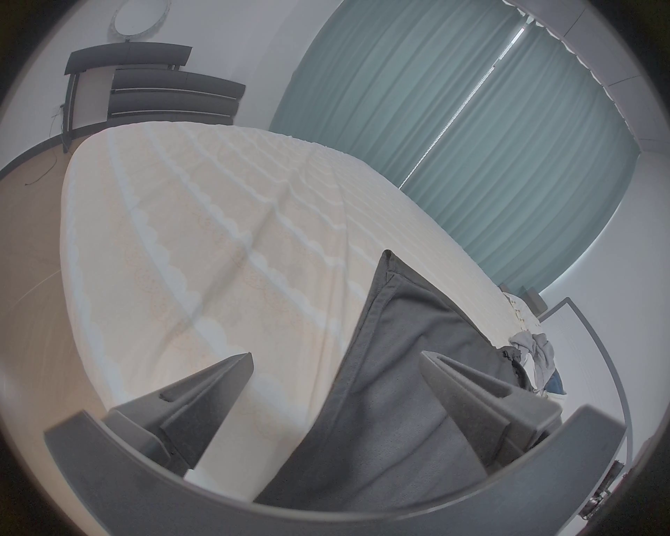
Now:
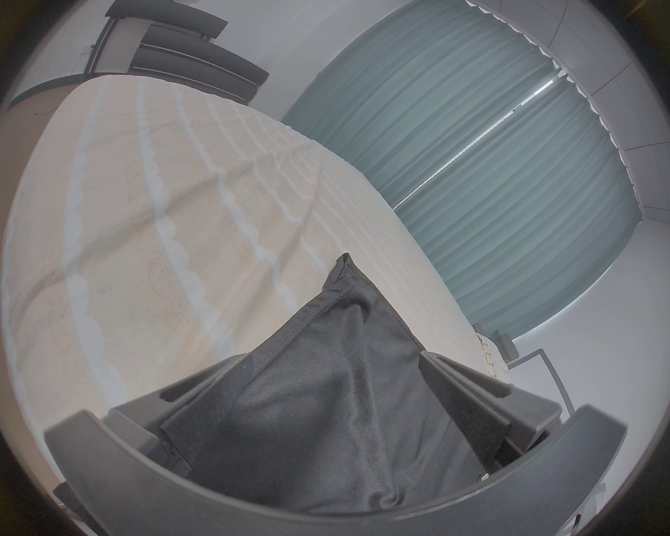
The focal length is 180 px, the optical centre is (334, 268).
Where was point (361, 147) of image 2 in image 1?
[354, 136]
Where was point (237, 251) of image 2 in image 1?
[314, 264]
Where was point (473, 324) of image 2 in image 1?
[499, 284]
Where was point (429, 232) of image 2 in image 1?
[438, 203]
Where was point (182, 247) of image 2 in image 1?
[278, 271]
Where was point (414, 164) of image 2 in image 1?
[410, 140]
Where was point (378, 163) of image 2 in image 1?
[373, 147]
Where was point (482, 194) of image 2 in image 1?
[482, 156]
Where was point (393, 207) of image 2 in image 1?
[399, 187]
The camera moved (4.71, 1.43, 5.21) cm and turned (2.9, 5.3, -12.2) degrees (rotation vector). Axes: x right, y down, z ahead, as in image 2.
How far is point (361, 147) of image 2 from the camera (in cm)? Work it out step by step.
Match in image 1: (354, 136)
Lens distortion: too large to triangulate
Depth ≈ 151.5 cm
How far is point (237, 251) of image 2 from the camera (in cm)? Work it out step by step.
Match in image 1: (314, 264)
Lens distortion: too large to triangulate
Depth ≈ 15.1 cm
